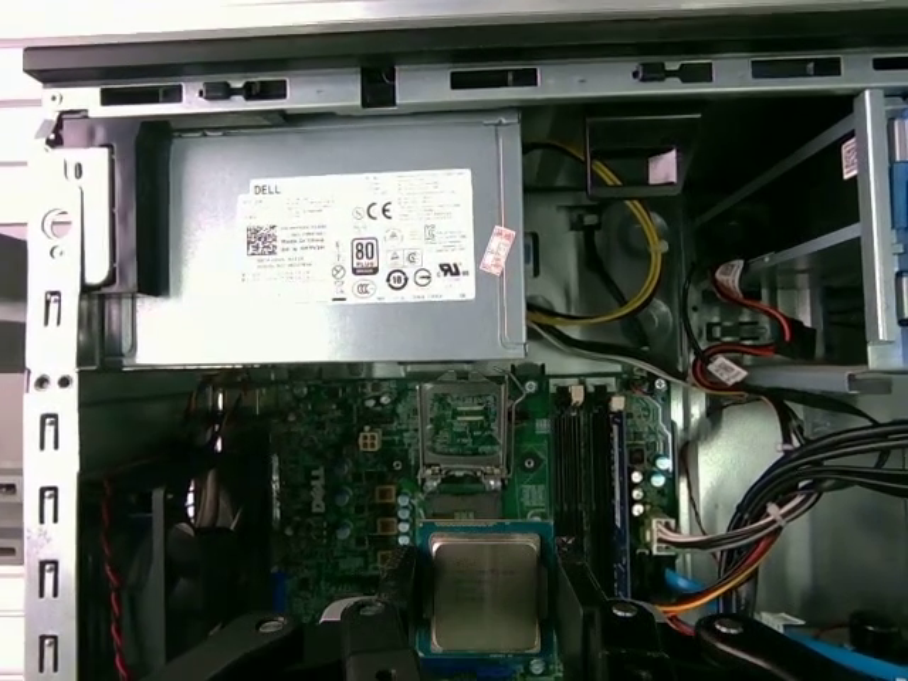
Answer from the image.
The estimated width of the grey power supply at pixel (334, 241) is 78 millimetres.
From where the picture was taken, the cpu at pixel (484, 590) is about 150 millimetres away.
Looking through the camera, the grey power supply at pixel (334, 241) is about 183 millimetres away.
A ruler laid along the grey power supply at pixel (334, 241) would read about 116 millimetres.
